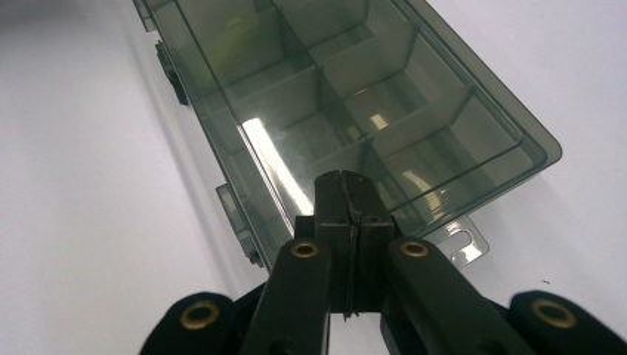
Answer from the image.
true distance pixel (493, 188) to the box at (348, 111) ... 9.7 cm
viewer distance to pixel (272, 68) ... 21.6 cm
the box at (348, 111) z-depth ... 20.1 cm
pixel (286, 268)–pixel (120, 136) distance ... 18.8 cm
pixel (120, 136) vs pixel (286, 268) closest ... Pixel (286, 268)
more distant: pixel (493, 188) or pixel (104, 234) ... Pixel (104, 234)
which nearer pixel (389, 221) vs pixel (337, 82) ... Pixel (389, 221)
